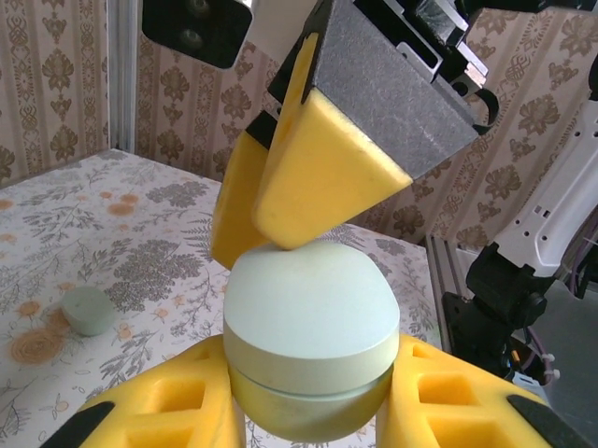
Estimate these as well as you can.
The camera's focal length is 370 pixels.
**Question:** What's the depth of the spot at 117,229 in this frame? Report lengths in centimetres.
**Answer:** Around 54.8 centimetres.

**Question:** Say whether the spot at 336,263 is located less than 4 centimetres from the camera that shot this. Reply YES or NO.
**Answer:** NO.

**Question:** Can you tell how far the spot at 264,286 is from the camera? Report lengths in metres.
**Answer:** The camera is 0.079 metres from the spot at 264,286.

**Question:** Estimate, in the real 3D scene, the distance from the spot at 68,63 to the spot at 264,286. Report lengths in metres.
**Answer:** 0.782 metres

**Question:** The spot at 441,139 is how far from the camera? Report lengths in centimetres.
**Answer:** Close to 10.0 centimetres.

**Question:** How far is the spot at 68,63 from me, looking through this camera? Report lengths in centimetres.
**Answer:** It's roughly 66.1 centimetres from the lens.

